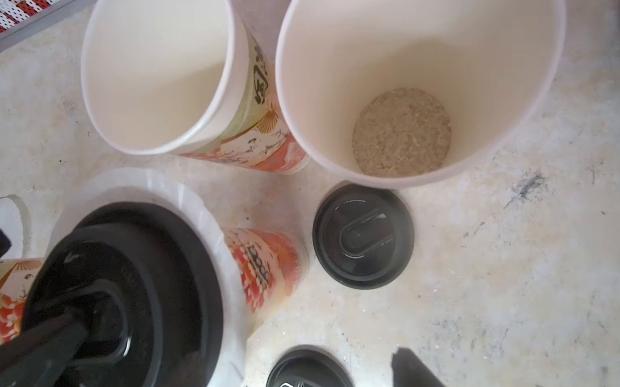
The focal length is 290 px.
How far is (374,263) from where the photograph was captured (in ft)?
0.799

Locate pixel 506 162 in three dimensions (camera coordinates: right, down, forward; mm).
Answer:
(154, -22, 238)

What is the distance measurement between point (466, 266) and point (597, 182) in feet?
0.342

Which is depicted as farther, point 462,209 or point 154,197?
point 462,209

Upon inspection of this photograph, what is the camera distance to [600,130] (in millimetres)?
224

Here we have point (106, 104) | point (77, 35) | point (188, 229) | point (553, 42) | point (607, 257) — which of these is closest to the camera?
point (553, 42)

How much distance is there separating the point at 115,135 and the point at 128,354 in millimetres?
95

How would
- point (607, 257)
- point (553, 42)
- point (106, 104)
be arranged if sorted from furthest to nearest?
1. point (607, 257)
2. point (106, 104)
3. point (553, 42)

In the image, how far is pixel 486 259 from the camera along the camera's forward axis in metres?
0.237

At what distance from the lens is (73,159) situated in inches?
15.14

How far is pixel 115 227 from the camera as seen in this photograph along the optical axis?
110 mm

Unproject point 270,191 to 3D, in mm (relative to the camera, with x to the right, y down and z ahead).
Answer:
(-41, -1, 296)

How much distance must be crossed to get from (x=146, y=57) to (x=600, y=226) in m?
0.325

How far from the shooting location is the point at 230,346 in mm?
106

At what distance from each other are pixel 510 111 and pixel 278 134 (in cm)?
12.6

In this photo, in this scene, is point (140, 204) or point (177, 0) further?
point (177, 0)

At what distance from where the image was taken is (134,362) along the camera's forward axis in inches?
4.09

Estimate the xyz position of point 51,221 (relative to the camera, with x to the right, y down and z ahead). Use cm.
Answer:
(-37.0, 3.7, 38.9)

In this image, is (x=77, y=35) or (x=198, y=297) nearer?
(x=198, y=297)

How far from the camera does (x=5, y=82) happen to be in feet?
1.442

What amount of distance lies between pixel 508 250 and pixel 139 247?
0.840 feet

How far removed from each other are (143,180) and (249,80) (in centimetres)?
6.4

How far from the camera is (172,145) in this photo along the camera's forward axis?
126mm
